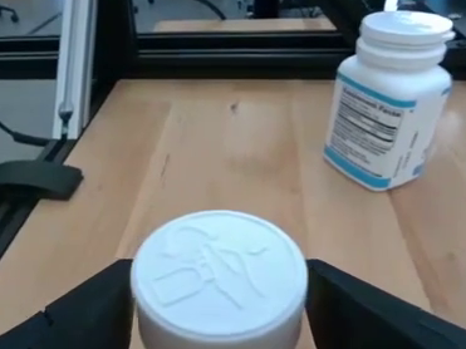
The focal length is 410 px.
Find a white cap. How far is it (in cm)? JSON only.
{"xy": [220, 290], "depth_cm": 8.1}
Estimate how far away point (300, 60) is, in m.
0.340
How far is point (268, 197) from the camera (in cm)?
22.5
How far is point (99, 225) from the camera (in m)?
0.216
